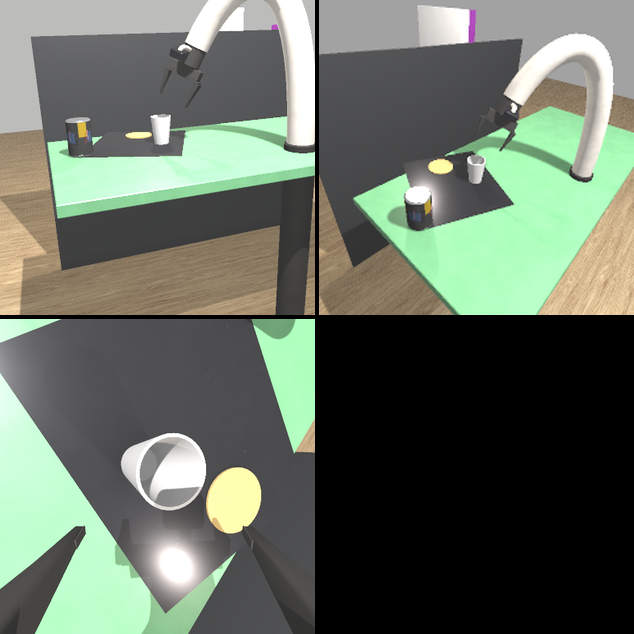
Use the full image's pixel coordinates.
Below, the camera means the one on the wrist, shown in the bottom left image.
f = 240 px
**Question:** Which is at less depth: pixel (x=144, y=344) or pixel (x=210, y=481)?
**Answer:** Pixel (x=144, y=344)

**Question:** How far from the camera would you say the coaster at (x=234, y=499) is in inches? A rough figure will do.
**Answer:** Around 14 inches

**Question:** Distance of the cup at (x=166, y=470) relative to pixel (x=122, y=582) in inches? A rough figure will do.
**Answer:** Around 6 inches

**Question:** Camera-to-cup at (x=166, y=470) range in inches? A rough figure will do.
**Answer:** Around 11 inches

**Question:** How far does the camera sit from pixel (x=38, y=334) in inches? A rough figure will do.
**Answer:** Around 9 inches

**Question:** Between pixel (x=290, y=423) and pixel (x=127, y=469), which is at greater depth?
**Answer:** Pixel (x=290, y=423)

